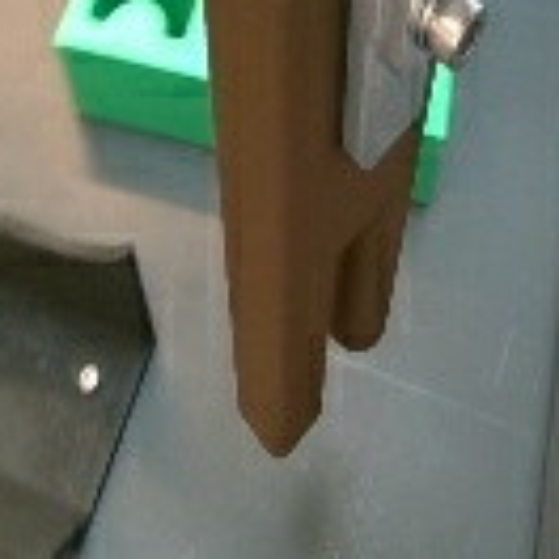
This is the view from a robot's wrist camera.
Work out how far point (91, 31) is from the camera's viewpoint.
~0.385 metres.
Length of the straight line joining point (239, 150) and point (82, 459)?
~0.230 metres.
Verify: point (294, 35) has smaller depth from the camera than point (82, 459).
Yes.
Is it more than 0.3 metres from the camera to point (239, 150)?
No.
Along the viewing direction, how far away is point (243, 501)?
~0.334 metres.
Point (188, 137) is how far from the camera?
~0.411 metres.
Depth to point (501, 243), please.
~0.390 metres.
